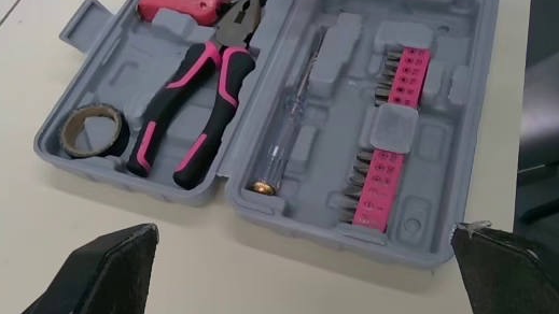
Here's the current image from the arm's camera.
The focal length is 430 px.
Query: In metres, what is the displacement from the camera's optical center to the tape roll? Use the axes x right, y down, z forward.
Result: (-0.122, -0.046, 0.265)
